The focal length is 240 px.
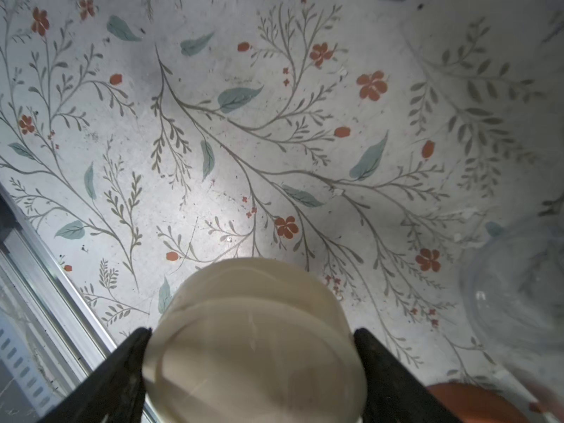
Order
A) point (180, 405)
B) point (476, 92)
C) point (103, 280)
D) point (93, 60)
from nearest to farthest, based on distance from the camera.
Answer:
point (180, 405) → point (476, 92) → point (93, 60) → point (103, 280)

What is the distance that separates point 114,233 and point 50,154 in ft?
0.281

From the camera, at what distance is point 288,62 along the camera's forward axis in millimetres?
152

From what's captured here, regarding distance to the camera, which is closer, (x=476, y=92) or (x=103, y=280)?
(x=476, y=92)

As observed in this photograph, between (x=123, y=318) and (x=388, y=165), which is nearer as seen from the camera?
(x=388, y=165)

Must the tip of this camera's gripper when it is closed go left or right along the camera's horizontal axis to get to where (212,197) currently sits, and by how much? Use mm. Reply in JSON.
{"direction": "left", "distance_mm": 40}

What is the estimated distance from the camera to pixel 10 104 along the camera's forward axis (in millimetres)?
179

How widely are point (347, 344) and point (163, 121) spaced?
171mm

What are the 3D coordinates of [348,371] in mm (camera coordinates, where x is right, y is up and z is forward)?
(21, -48, 81)

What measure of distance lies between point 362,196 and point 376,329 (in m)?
0.083

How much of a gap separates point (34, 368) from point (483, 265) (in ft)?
1.243

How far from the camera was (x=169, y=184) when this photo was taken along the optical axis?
0.559 feet

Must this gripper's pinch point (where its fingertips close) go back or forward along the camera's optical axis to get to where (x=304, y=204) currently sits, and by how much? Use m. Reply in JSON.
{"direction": "forward", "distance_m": 0.066}

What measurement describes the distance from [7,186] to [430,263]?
0.346 m

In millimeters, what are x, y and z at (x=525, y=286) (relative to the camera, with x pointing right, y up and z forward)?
(137, -40, 154)

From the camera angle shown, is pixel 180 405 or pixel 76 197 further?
pixel 76 197

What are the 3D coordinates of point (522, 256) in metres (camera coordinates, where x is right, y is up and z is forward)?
(0.135, -0.024, 0.152)

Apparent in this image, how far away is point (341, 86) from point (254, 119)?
57mm

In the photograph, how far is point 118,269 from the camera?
0.604ft

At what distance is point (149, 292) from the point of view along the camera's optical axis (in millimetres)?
183

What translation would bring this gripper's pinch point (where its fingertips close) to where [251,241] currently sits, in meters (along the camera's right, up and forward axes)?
(-0.012, 0.029, 0.073)

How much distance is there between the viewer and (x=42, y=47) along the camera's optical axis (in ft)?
0.555

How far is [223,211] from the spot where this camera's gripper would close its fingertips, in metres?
0.094

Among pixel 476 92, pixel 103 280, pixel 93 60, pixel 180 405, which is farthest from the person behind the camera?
pixel 103 280

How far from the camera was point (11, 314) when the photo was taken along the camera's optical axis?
0.201 metres

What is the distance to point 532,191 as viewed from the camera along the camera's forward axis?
148 millimetres

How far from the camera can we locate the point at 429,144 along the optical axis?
15.0 cm
